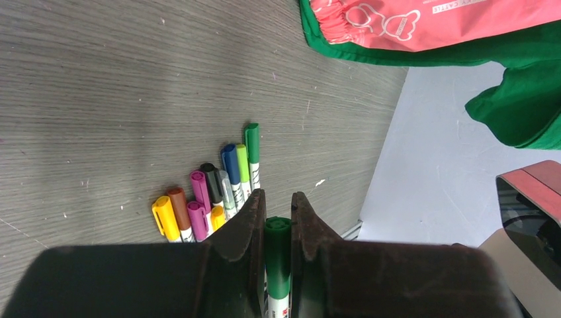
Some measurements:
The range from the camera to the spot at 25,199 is 16 centimeters.
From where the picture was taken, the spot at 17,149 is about 15 centimeters away.
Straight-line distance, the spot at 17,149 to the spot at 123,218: 8 centimeters.
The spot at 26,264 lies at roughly 17 centimeters from the camera.
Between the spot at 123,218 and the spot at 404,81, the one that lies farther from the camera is the spot at 404,81.
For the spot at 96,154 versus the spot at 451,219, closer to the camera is the spot at 96,154.
